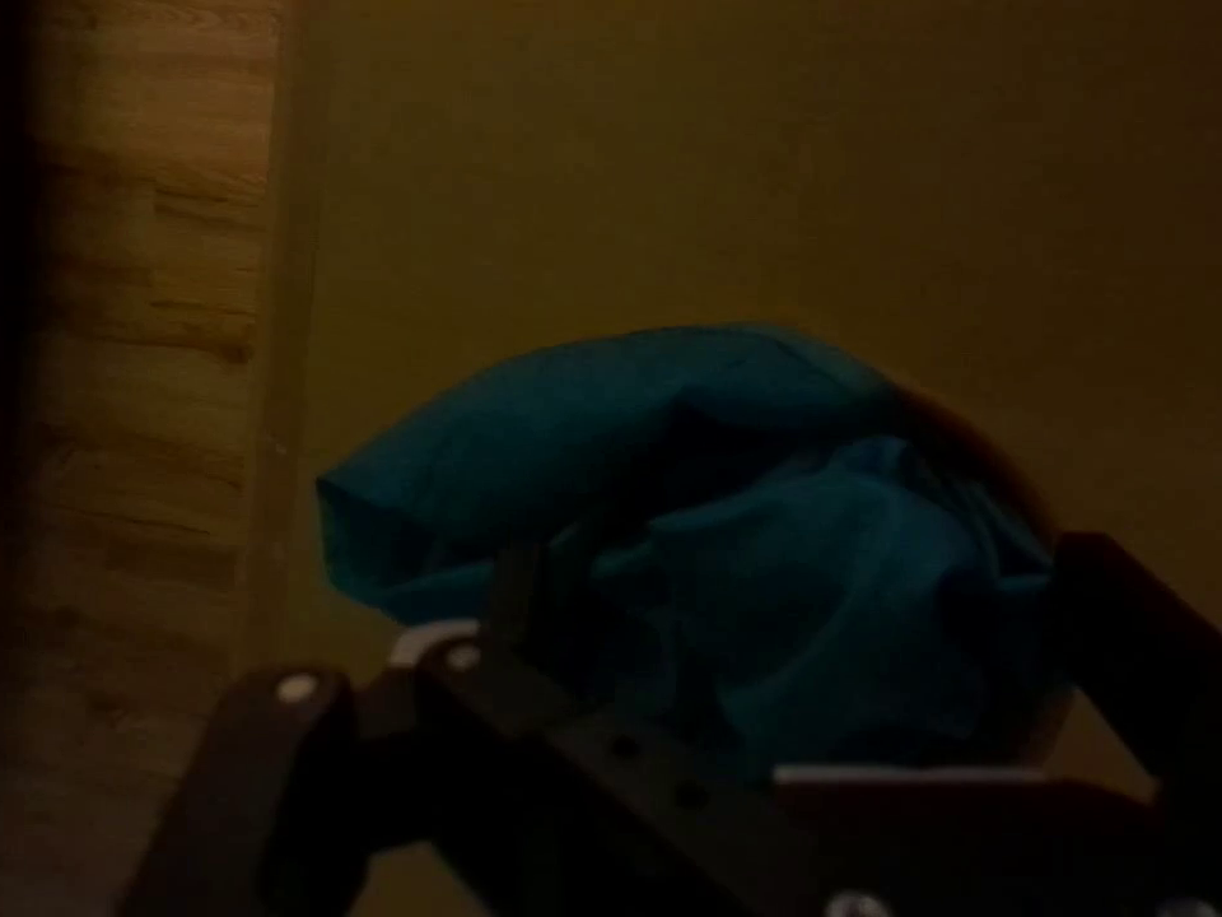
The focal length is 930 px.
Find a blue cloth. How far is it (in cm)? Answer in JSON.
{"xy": [803, 596], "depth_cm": 14.5}
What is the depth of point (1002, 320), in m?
0.282
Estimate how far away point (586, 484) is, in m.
0.164
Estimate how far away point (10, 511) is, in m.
1.212
